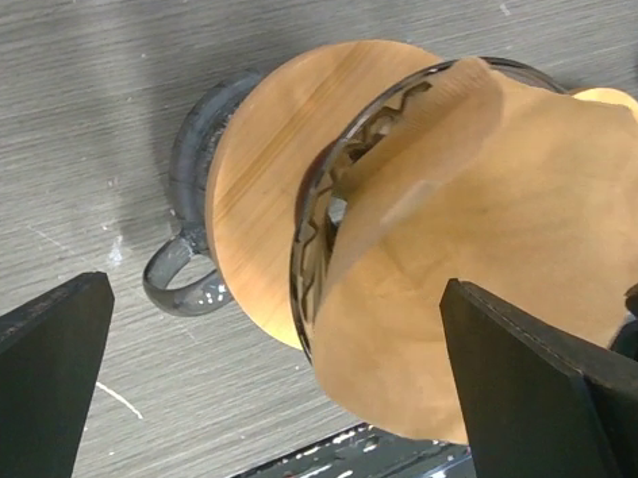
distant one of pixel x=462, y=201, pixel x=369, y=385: pixel x=462, y=201
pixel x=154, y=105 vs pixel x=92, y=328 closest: pixel x=92, y=328
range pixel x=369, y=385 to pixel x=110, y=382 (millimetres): 205
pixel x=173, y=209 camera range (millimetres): 297
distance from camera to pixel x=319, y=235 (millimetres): 149
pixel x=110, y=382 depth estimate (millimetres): 309
